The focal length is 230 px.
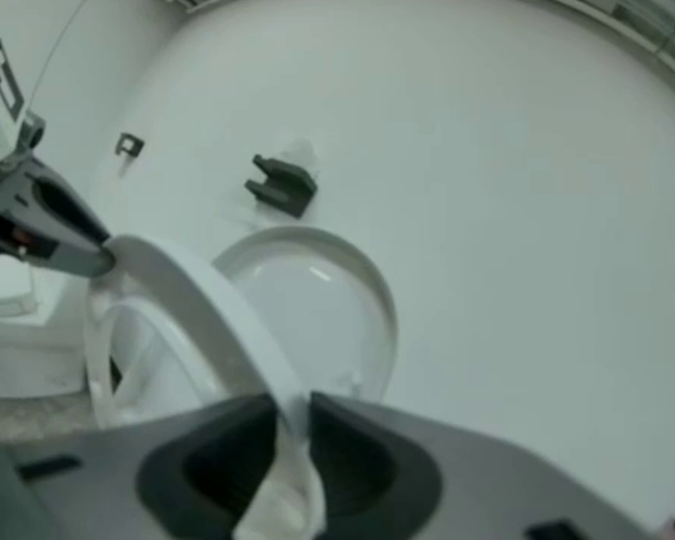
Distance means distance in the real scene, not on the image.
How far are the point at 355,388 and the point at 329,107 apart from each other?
2.385 feet

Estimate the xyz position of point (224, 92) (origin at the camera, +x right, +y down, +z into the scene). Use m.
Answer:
(-0.451, -0.784, 0.765)

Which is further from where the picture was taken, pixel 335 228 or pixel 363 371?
pixel 335 228

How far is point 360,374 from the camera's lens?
299 millimetres

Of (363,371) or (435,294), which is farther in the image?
(435,294)

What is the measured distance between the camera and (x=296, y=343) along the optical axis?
12.76 inches

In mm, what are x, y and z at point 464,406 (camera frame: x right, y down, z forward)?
(274, 275, 410)

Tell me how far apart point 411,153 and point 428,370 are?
1.639 ft

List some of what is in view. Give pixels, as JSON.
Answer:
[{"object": "ring", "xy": [201, 305]}]

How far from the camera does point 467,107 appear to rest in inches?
20.50

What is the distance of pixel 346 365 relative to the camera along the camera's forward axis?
306 millimetres

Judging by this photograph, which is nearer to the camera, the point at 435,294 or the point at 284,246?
the point at 284,246

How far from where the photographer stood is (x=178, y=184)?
725 millimetres

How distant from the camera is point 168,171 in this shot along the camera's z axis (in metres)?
0.77

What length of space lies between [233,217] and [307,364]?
50.9 cm

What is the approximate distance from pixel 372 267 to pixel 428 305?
0.22m

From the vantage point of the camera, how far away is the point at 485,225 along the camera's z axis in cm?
46.8

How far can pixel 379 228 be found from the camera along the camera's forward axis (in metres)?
0.52
